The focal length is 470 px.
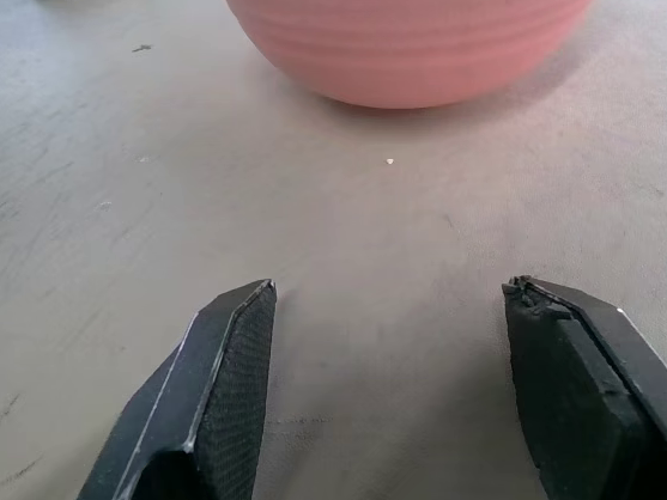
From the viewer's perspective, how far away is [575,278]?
0.107 meters

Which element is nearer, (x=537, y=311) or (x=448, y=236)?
(x=537, y=311)

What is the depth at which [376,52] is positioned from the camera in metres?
0.126

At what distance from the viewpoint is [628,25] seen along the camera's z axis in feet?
0.592

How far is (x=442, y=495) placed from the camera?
0.265 feet

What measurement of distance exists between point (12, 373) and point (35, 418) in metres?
0.015

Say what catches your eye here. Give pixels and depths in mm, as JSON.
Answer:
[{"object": "bowl", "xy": [413, 32], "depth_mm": 119}]

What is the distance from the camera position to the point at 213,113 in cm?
17.5

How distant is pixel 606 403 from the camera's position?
6.0 centimetres

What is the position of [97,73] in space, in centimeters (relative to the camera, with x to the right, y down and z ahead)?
(-10.3, -7.7, 20.8)

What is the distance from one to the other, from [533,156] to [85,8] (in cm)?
26.1

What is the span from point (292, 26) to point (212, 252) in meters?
0.065

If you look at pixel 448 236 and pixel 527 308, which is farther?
pixel 448 236

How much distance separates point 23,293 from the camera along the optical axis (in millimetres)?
126

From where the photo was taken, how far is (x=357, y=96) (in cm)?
14.7

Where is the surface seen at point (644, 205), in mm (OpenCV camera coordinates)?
(81, -12, 120)

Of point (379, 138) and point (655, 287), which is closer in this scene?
point (655, 287)

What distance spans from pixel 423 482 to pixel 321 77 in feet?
0.373
